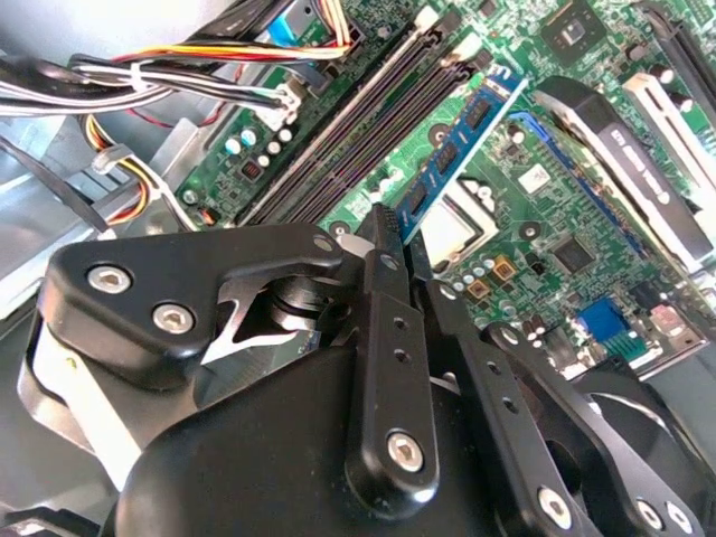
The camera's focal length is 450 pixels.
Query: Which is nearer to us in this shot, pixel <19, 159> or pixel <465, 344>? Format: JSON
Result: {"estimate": "pixel <465, 344>"}
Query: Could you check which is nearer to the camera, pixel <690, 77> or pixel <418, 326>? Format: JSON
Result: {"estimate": "pixel <418, 326>"}
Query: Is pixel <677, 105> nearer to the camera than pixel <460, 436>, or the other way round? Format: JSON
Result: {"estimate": "pixel <460, 436>"}
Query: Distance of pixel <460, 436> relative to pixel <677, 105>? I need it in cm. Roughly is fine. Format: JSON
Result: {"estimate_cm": 20}
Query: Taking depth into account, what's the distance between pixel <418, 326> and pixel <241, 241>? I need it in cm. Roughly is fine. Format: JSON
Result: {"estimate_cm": 5}
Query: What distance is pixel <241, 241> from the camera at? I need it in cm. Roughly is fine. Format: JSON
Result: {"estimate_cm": 10}
